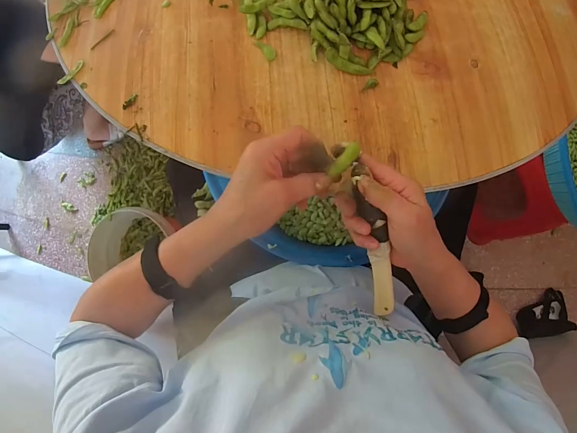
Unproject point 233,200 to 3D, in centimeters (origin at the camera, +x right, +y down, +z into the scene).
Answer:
(-4.7, -1.3, 28.9)

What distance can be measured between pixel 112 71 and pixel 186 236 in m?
0.27

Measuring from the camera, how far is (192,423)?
191 millimetres

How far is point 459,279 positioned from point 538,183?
532 millimetres

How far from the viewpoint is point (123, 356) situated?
256 mm

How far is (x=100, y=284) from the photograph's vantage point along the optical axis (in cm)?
30.7

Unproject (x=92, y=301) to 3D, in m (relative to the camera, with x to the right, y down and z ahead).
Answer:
(-0.209, 0.095, 0.311)

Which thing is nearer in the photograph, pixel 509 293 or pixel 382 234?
pixel 382 234

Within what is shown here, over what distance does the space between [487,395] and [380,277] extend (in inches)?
6.62

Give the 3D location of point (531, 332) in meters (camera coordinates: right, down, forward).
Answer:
(0.907, 0.467, 0.979)

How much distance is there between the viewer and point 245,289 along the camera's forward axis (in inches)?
18.76

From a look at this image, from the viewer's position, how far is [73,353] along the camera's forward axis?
0.830 feet

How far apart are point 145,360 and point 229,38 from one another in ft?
1.22

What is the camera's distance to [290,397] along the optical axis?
21.8 cm

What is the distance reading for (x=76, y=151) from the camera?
1152mm

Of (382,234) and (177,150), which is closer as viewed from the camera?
(382,234)

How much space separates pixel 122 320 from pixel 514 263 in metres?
1.26

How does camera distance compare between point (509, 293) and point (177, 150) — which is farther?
point (509, 293)

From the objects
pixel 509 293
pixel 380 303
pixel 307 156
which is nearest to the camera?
pixel 307 156

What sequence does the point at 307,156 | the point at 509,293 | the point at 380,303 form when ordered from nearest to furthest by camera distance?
the point at 307,156 → the point at 380,303 → the point at 509,293

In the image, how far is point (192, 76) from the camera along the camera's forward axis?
14.87 inches

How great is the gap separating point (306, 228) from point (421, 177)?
25.3 cm

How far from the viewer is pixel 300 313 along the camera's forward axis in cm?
33.1
